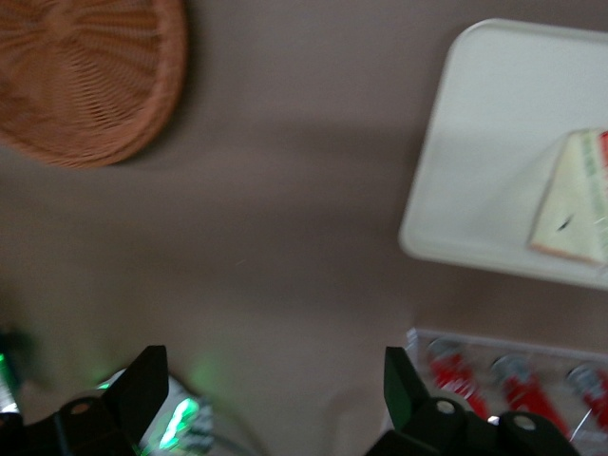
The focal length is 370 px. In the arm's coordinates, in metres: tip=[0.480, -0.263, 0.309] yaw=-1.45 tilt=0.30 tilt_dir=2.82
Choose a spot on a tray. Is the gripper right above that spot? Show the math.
Tray: pixel (474, 142)
Spot straight below the gripper: (327, 168)
Gap right in the picture ~ 0.162 m
Gap up in the picture ~ 0.033 m
Picture right, in the arm's axes = (cos(yaw), sin(yaw)) = (cos(-1.45), sin(-1.45)) = (0.121, -0.993)
Picture up, in the arm's axes = (-sin(yaw), cos(yaw)) = (0.993, 0.121)
Move = gap right * picture right + gap up * picture up = 0.162 * (0.121, -0.993) + 0.033 * (0.993, 0.121) = (0.052, -0.157) m
New position = tip + move = (0.480, -0.263) + (0.052, -0.157) = (0.532, -0.420) m
Length of the move = sqrt(0.052**2 + (-0.157)**2) = 0.165 m
Lined up (within 0.02 m)? 0.165 >= 0.02, so no
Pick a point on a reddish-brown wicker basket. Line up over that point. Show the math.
Reddish-brown wicker basket: pixel (85, 76)
Spot straight below the gripper: (327, 168)
Gap right in the picture ~ -0.271 m
Gap up in the picture ~ 0.105 m
Picture right, in the arm's axes = (cos(yaw), sin(yaw)) = (cos(-1.45), sin(-1.45)) = (0.121, -0.993)
Picture up, in the arm's axes = (-sin(yaw), cos(yaw)) = (0.993, 0.121)
Move = gap right * picture right + gap up * picture up = -0.271 * (0.121, -0.993) + 0.105 * (0.993, 0.121) = (0.071, 0.282) m
New position = tip + move = (0.480, -0.263) + (0.071, 0.282) = (0.551, 0.019) m
Length of the move = sqrt(0.071**2 + 0.282**2) = 0.291 m
Lined up before moving (within 0.02 m)? 0.291 >= 0.02, so no
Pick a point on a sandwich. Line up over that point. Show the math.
Sandwich: pixel (576, 201)
Spot straight below the gripper: (327, 168)
Gap right in the picture ~ 0.285 m
Gap up in the picture ~ -0.032 m
Picture right, in the arm's axes = (cos(yaw), sin(yaw)) = (cos(-1.45), sin(-1.45)) = (0.121, -0.993)
Picture up, in the arm's axes = (-sin(yaw), cos(yaw)) = (0.993, 0.121)
Move = gap right * picture right + gap up * picture up = 0.285 * (0.121, -0.993) + (-0.032) * (0.993, 0.121) = (0.003, -0.287) m
New position = tip + move = (0.480, -0.263) + (0.003, -0.287) = (0.483, -0.550) m
Length of the move = sqrt(0.003**2 + (-0.287)**2) = 0.287 m
Lined up before moving (within 0.02 m)? 0.287 >= 0.02, so no
